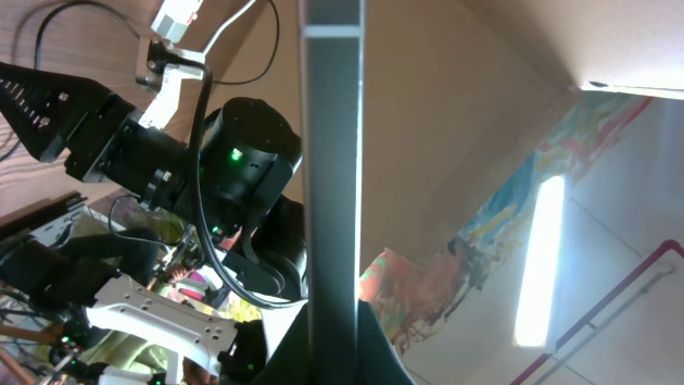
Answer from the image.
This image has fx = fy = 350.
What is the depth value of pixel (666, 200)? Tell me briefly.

Looks like 2.13 m.

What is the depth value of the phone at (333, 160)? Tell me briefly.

Looks like 0.06 m.

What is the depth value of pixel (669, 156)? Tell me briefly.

Looks like 2.15 m.

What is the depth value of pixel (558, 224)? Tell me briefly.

Looks like 2.03 m.

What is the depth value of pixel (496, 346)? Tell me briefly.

Looks like 2.53 m.

